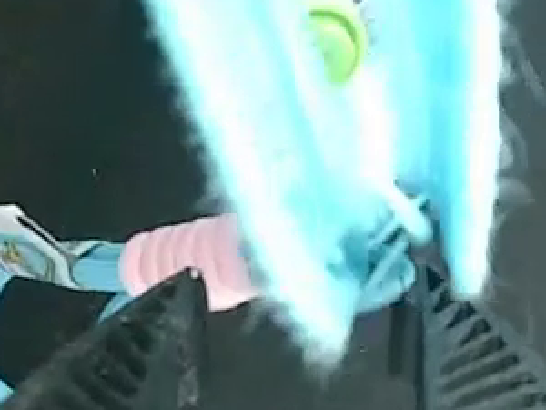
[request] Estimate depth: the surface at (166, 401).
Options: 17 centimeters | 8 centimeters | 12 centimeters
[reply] 12 centimeters
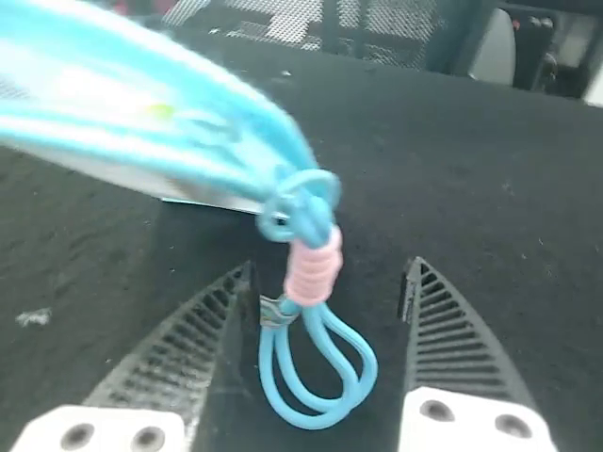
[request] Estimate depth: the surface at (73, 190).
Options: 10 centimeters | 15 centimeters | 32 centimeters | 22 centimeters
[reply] 32 centimeters
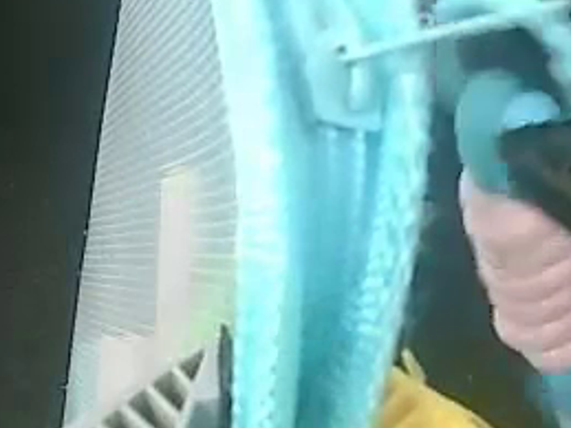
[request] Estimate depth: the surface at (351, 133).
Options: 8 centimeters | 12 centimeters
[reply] 12 centimeters
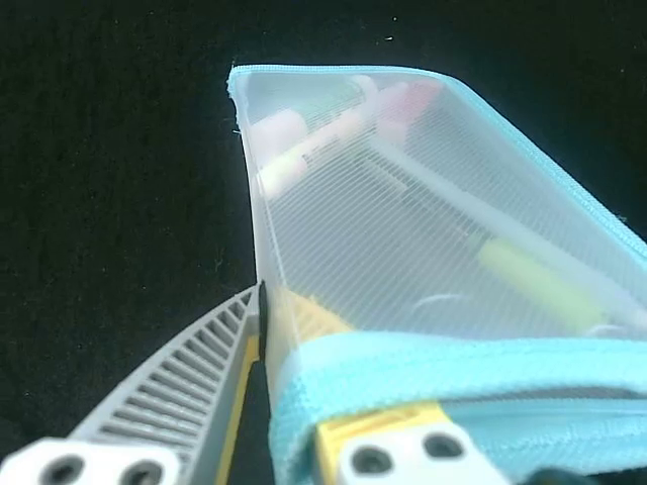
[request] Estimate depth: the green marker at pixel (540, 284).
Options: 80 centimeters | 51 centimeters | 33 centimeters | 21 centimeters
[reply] 21 centimeters
